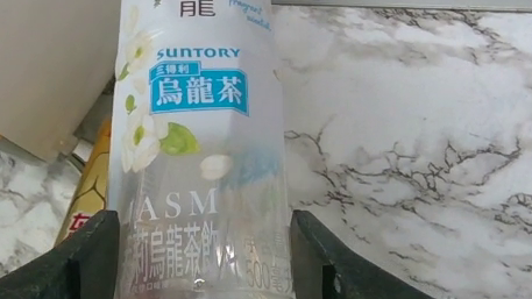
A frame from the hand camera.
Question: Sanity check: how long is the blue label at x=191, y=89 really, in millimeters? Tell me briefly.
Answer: 30 mm or so.

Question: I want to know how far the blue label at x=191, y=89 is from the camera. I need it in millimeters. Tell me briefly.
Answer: About 155 mm.

